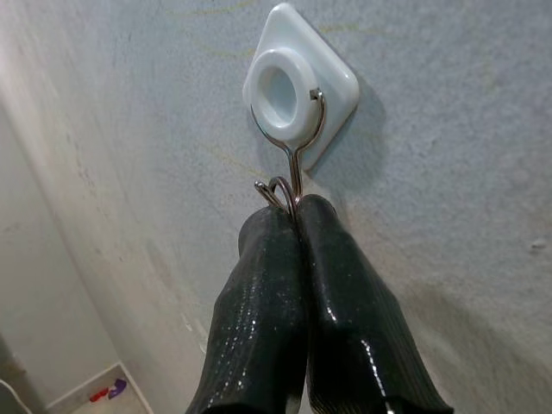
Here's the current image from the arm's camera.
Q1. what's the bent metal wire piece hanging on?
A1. the white wall hook

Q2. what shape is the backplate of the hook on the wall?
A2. square with rounded corners, turned like a diamond

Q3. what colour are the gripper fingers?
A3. They're black.

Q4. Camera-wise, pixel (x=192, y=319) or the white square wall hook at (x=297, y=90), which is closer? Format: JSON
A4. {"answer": "white square wall hook at (x=297, y=90)"}

